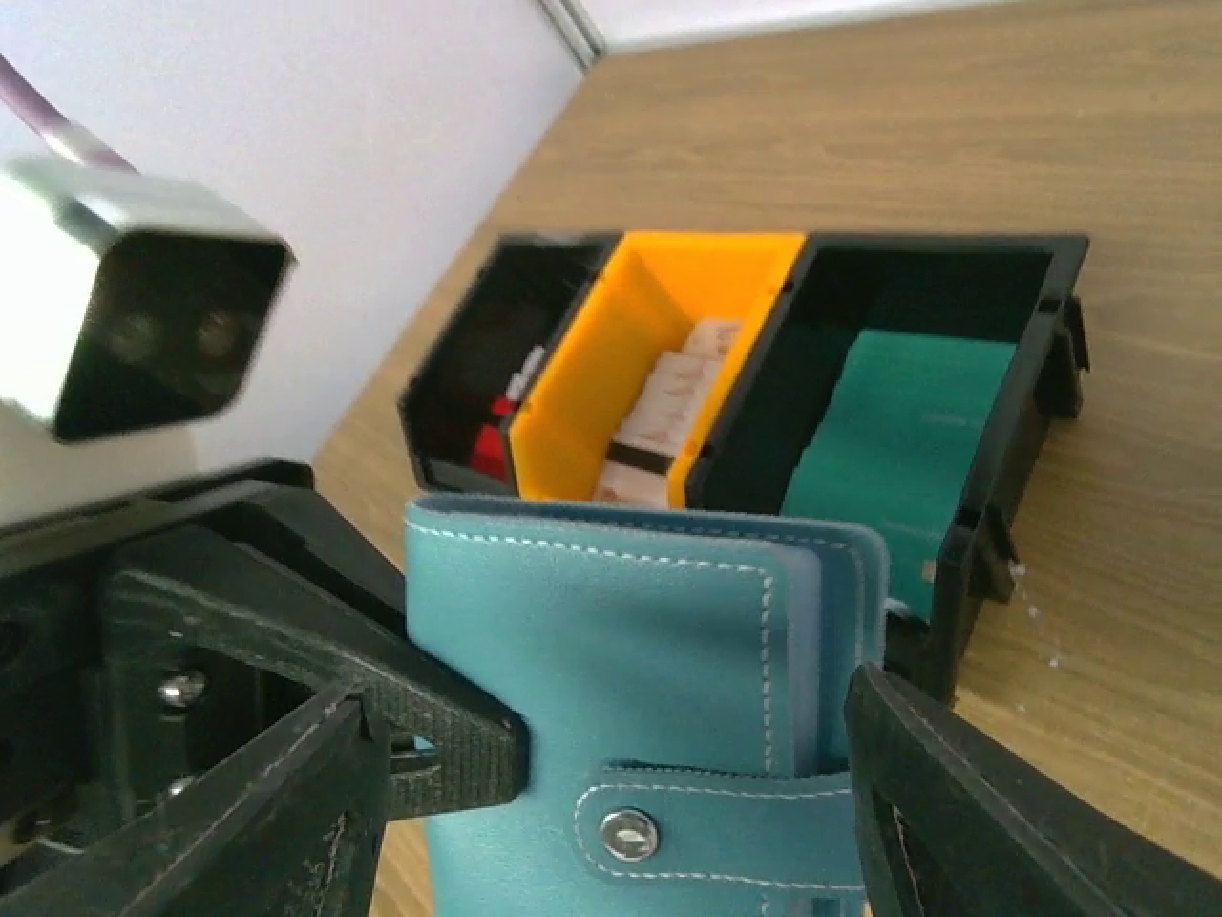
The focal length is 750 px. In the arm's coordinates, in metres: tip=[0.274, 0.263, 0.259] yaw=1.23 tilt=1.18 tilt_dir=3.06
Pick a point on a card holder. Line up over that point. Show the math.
Card holder: pixel (673, 654)
Where the gripper would land: (717, 769)
Offset right in the picture: about 0.000 m
Offset up in the picture: about 0.015 m
Picture right, in the arm's axes = (cos(yaw), sin(yaw)) = (cos(1.23), sin(1.23)) = (0.334, 0.942)
Picture up, in the arm's axes = (-sin(yaw), cos(yaw)) = (-0.942, 0.334)
Move = offset right * picture right + offset up * picture up = 0.000 * (0.334, 0.942) + 0.015 * (-0.942, 0.334) = (-0.014, 0.005) m
Goal = tip + move = (0.274, 0.263) + (-0.014, 0.005) = (0.260, 0.268) m
Length of the move = sqrt((-0.014)^2 + 0.005^2) = 0.015 m
Lined up to begin with (within 0.02 m)? 0.015 < 0.02, so yes
